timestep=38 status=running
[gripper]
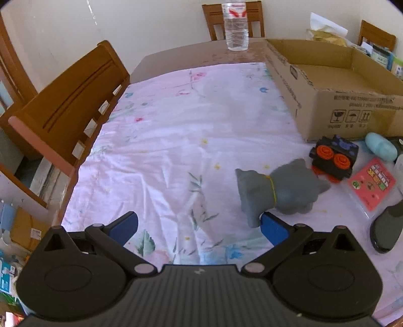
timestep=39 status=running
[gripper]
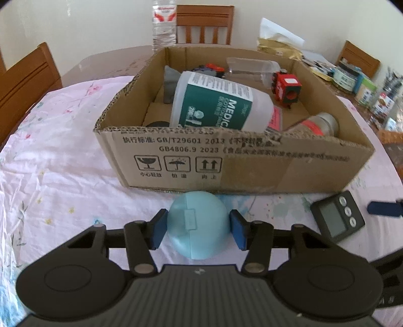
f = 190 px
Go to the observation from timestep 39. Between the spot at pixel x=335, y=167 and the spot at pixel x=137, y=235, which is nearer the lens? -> The spot at pixel x=137, y=235
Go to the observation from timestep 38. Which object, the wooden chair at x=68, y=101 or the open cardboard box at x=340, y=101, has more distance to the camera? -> The wooden chair
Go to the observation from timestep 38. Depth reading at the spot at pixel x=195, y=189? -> Roughly 192 millimeters
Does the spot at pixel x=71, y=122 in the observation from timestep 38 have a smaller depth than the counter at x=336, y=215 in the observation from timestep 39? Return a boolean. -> False
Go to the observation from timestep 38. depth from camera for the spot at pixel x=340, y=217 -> Roughly 141 millimeters
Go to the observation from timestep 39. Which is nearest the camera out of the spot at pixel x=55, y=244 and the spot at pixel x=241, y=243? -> The spot at pixel x=241, y=243
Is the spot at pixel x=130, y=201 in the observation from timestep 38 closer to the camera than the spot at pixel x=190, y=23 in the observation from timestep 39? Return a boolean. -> True
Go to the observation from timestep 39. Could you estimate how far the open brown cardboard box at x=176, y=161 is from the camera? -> Roughly 142 millimeters
